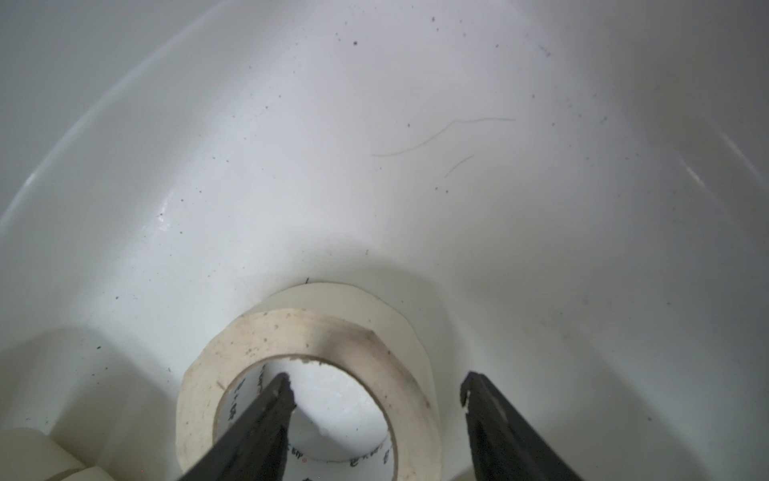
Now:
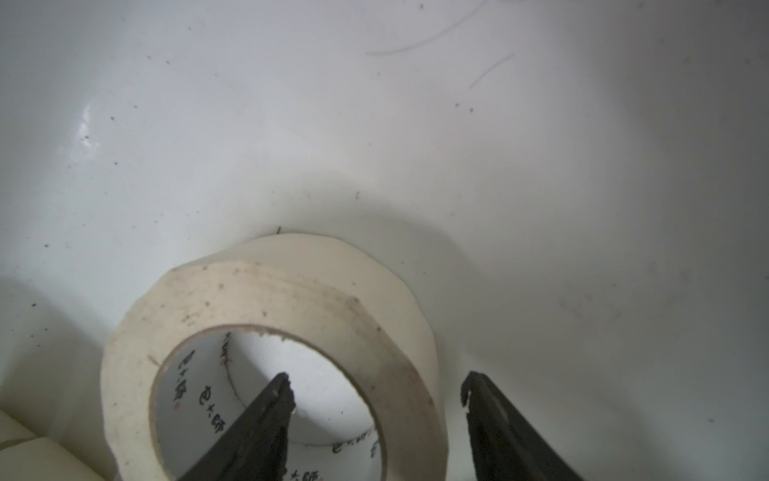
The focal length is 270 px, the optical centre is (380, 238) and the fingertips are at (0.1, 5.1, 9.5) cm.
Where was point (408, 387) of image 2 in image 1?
[411, 394]
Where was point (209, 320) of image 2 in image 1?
[266, 352]
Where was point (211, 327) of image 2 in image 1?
[266, 357]
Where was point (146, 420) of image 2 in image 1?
[210, 435]
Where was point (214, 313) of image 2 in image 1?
[270, 347]
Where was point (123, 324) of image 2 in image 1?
[200, 358]
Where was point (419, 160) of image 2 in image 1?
[411, 226]
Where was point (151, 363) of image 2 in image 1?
[219, 388]
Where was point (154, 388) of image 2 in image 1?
[219, 407]
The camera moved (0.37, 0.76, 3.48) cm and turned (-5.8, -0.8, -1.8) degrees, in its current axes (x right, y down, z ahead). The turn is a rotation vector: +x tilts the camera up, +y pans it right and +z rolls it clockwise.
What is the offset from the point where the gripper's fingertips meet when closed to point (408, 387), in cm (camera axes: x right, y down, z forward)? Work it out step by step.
In image 1: (411, 394)
Lens distortion: small, but non-square pixels can throw off triangulation
Depth by eye ≈ 7.0 cm
Right of the camera ≈ 0.7 cm
Down from the camera ≈ 3.6 cm
From the fingertips = (right, down, depth) - fingertips = (0.7, 3.6, 7.0) - (0.1, 5.1, 9.5) = (0.6, -1.5, -2.5) cm
Between the fingers? no
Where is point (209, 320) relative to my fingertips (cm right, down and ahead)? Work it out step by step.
In image 1: (266, 352)
Lens distortion: small
Corrected for the turn = (266, 352) rotated by (5.8, 0.8, 1.8) degrees = (271, 317)
Disparity in x = 271 - 209 = 62 px
Pixels from centre = 271 - 380 = -109 px
Depth = (focal length * move right - pixels from centre * move ahead) / disparity = (270 * 0.37 - (-109) * 3.48) / 62 = (99.9 - (-379.32)) / 62 = 479.22 / 62 = 7.7 cm
Right of the camera = (x - centre x) * depth / focal length = (209 - 380) * 7.7 / 270 = -4.9 cm
Down from the camera = (y - centre y) * depth / focal length = (320 - 238) * 7.7 / 270 = 2.3 cm
From the fingertips = (right, down, depth) - fingertips = (-4.9, 2.3, 7.7) - (0.1, 5.1, 9.5) = (-5.0, -2.8, -1.8) cm
Between the fingers? no
